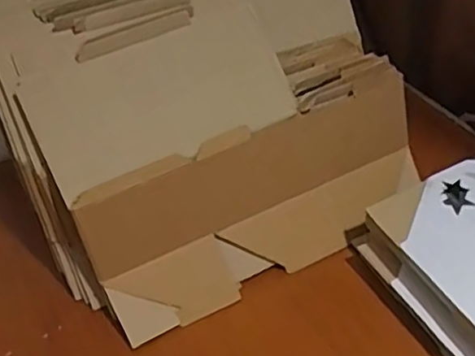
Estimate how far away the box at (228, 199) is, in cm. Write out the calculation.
Edge pixels: (98, 278), (407, 134)
Real size ≈ 37.9 cm
Apparent size = √((407 − 98)² + (278 − 134)²) = 341 px
Focal length ≈ 640 px
Depth = focal length × real size ÷ apparent size = 640 × 37.9 ÷ 341 = 71.1 cm
